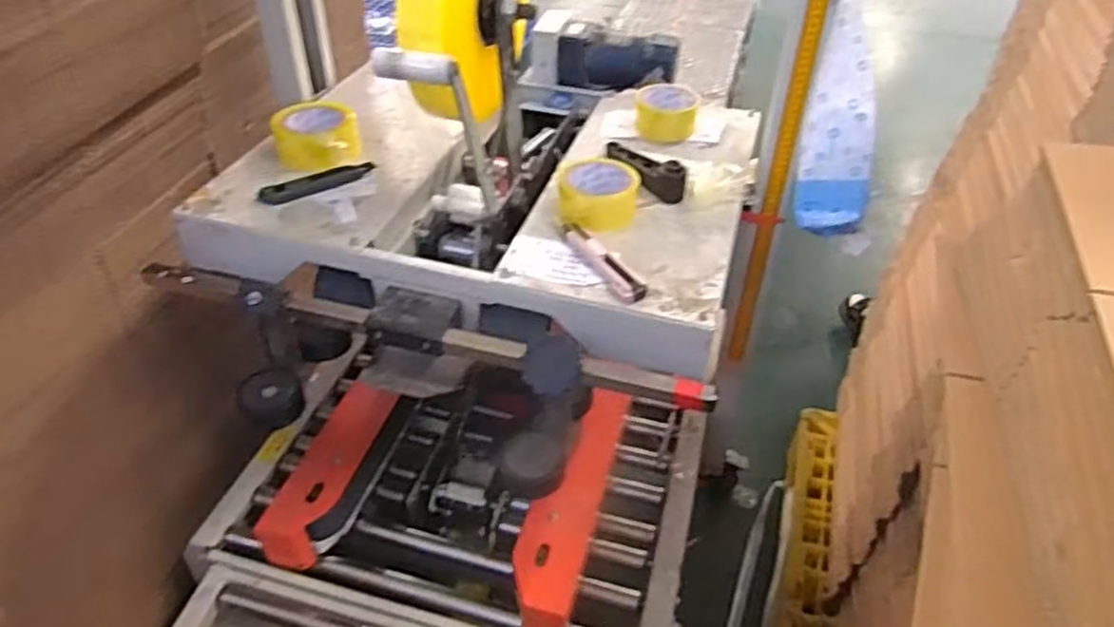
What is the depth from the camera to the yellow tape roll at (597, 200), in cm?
96.6
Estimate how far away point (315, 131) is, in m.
1.010
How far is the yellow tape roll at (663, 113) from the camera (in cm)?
113.6
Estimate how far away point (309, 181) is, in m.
0.981
